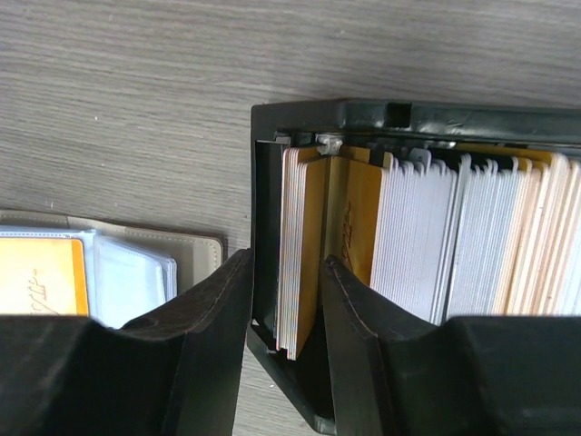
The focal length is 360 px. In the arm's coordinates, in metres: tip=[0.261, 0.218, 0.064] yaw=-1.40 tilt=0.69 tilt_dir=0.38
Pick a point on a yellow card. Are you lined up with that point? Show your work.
Yellow card: pixel (43, 282)
Spot straight below the gripper: (285, 260)
Offset right in the picture ≈ -0.150 m
Offset up in the picture ≈ -0.032 m
Picture right, in the arm's axes = (cos(yaw), sin(yaw)) = (cos(-1.40), sin(-1.40)) = (0.170, -0.985)
Picture up, in the arm's axes = (-sin(yaw), cos(yaw)) = (0.985, 0.170)
Move = offset right × picture right + offset up × picture up = -0.150 × (0.170, -0.985) + (-0.032) × (0.985, 0.170) = (-0.057, 0.142) m
Goal = tip + move = (0.261, 0.218) + (-0.057, 0.142) = (0.204, 0.360) m
Length of the move = √((-0.057)² + 0.142²) = 0.153 m
Lined up (within 0.02 m)? 0.153 ≥ 0.02, so no
